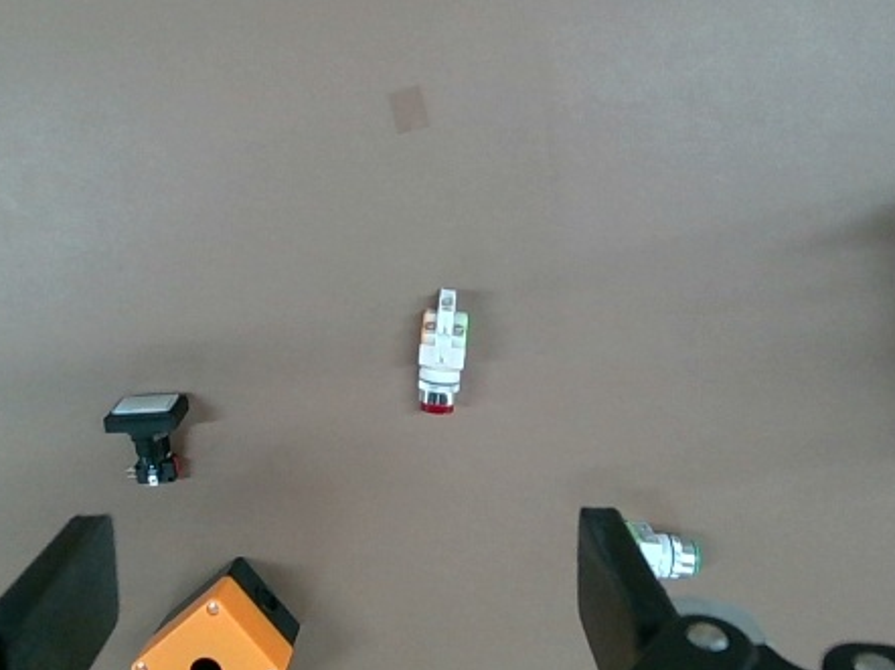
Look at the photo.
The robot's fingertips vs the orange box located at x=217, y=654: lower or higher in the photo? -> higher
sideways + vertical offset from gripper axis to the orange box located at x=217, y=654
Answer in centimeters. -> left: 11.0 centimeters / down: 24.1 centimeters
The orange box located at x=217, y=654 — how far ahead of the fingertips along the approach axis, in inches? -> approx. 12.7 inches
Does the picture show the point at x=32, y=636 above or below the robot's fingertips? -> below
